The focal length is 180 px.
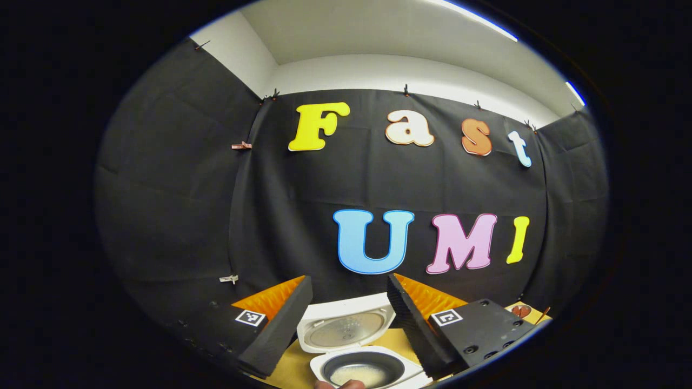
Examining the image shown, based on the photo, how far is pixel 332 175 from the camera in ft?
2.413

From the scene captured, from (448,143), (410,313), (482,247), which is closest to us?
(410,313)

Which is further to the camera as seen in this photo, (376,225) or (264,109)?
(264,109)

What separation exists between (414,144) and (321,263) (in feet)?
2.401

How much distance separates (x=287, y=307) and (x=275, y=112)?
104.7cm

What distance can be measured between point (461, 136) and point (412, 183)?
0.425 metres

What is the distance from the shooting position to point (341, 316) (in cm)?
24.6

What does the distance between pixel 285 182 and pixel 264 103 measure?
0.655 metres

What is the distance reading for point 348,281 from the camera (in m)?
0.649

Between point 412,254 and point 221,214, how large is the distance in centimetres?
87.5

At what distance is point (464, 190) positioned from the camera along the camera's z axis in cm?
65.6

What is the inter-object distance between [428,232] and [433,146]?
0.454 meters

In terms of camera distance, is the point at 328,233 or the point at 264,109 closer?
the point at 328,233

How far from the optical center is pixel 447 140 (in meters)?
0.713

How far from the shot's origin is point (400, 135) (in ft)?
2.437

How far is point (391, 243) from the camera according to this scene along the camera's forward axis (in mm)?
662

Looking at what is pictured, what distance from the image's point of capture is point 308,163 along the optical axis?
0.754 meters

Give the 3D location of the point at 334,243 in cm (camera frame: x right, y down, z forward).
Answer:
(-4.6, 22.0, 68.4)

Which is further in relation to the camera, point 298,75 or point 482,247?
point 298,75

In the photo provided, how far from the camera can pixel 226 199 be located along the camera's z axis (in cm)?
68.6

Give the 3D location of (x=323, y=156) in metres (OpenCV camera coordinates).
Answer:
(-0.099, -0.199, 0.754)

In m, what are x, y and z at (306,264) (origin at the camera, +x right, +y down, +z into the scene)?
(-0.166, 0.333, 0.675)

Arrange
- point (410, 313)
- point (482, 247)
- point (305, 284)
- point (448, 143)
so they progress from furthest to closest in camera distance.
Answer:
1. point (448, 143)
2. point (482, 247)
3. point (305, 284)
4. point (410, 313)
